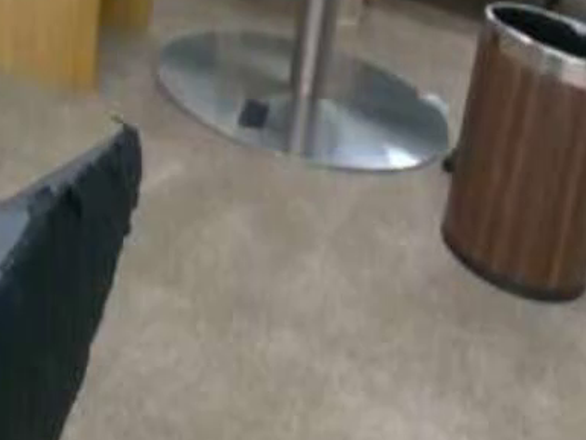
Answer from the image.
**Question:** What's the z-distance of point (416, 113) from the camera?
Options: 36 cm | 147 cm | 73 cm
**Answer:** 147 cm

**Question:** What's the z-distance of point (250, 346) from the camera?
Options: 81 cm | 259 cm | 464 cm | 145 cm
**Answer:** 81 cm

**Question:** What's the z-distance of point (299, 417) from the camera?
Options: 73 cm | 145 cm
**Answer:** 73 cm

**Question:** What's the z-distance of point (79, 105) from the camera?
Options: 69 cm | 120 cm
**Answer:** 120 cm

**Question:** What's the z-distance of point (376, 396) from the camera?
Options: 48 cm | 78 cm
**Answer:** 78 cm

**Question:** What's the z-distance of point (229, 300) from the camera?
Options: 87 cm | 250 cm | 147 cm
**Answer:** 87 cm

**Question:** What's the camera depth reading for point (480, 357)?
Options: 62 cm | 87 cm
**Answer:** 87 cm

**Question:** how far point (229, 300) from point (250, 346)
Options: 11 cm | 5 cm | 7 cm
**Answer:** 7 cm

